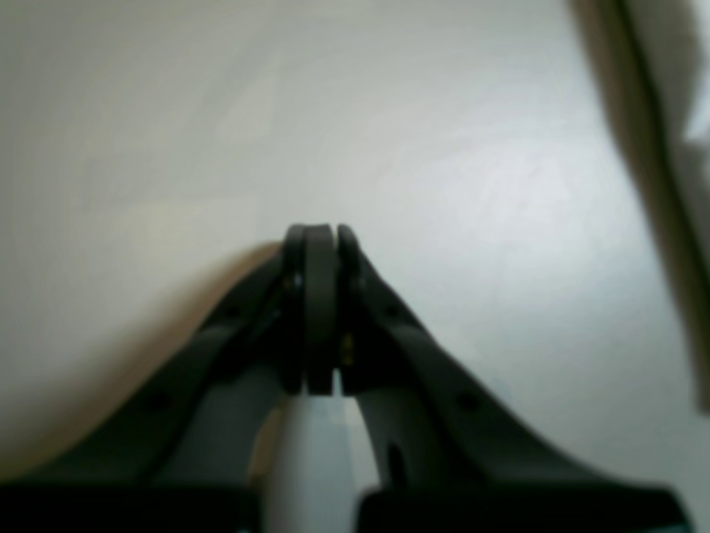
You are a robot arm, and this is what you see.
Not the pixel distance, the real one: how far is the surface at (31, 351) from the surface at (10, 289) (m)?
0.020 m
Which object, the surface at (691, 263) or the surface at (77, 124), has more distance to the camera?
The surface at (691, 263)
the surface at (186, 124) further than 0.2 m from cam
No
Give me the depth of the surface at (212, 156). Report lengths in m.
0.124 m
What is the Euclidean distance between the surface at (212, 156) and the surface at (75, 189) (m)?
0.044 m
